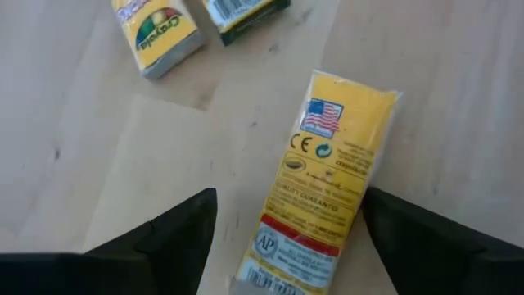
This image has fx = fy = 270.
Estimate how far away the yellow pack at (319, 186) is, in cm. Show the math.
True size ≈ 3.2 cm
Opposite edges: (278, 171), (359, 202)
Size in pixels = sqrt((359 - 278)^2 + (202 - 171)^2) = 87 px
Depth = focal length * true size / size in pixels = 270 * 3.2 / 87 = 9.9 cm
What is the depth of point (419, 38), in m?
0.106
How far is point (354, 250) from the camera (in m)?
0.103
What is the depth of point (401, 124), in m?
0.104
